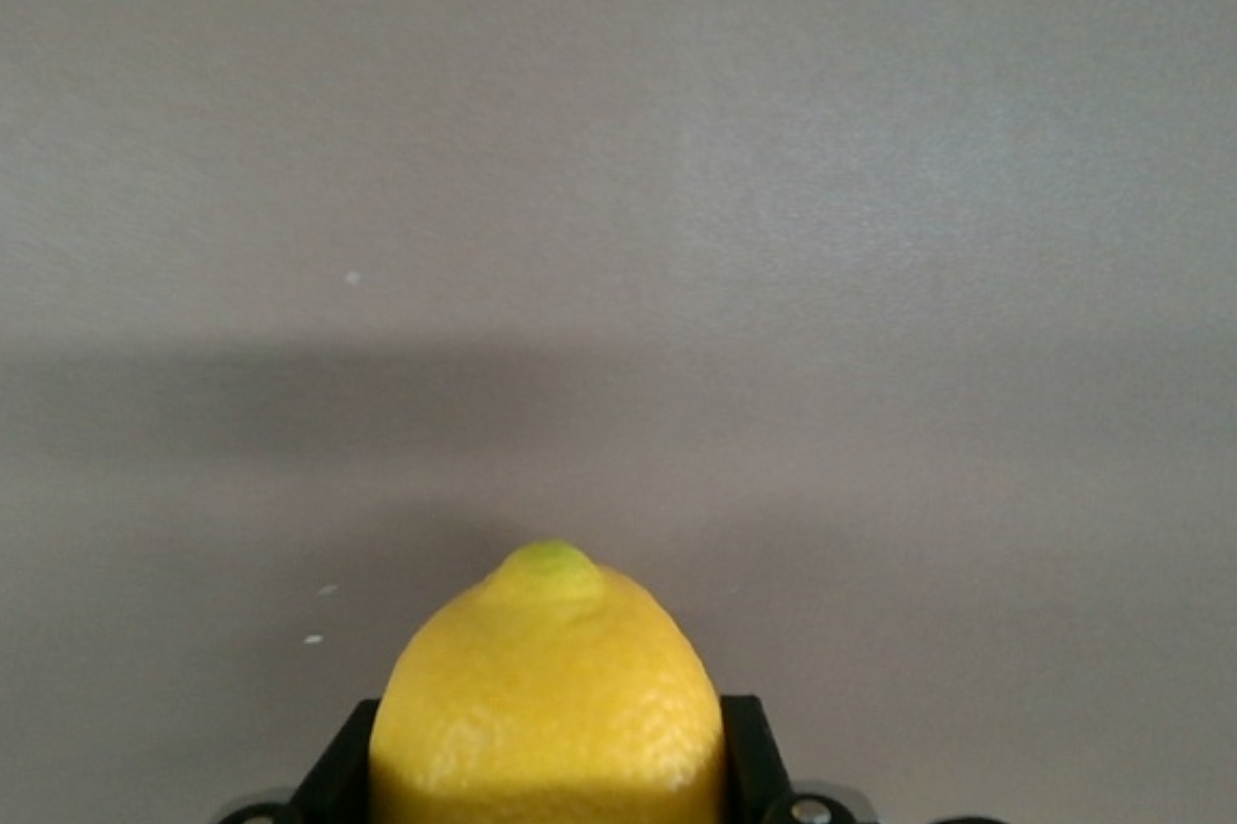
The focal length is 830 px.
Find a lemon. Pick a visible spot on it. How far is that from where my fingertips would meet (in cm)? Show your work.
Where the fingertips would meet: pixel (558, 732), depth ≈ 16.4 cm
Lemon: pixel (548, 775), depth ≈ 11.5 cm
Forward = object depth - fingertip depth = 11.5 - 16.4 = -4.9 cm
Right of the fingertips ≈ 0.2 cm
Down from the fingertips ≈ -1.2 cm
Straight-line distance = √(forward² + right² + down²) = √((-4.9)² + 0.2² + (-1.2)²) = 5.0 cm
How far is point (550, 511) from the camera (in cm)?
21.7
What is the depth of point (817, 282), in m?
0.21
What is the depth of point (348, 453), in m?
0.21
